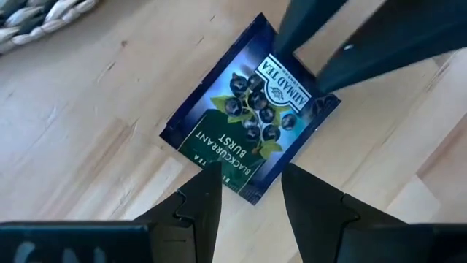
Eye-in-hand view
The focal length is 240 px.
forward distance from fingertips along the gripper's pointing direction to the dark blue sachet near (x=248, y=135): 0.020 metres
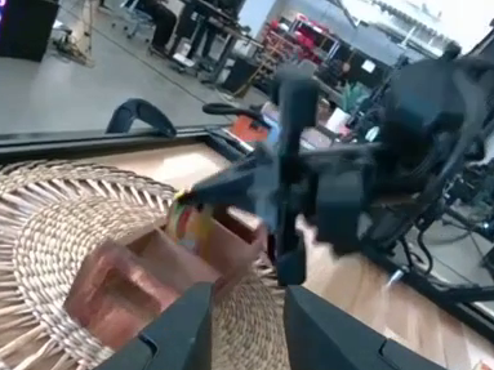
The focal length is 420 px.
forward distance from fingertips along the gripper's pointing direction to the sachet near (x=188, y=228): 0.250 metres
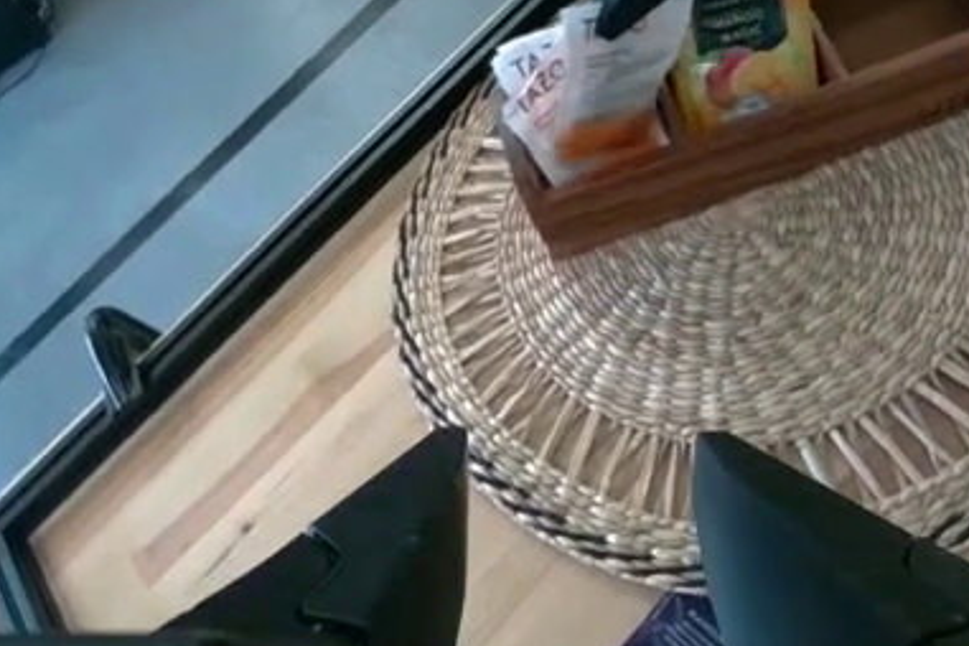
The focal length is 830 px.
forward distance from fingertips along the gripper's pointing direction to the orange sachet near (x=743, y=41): 0.301 metres
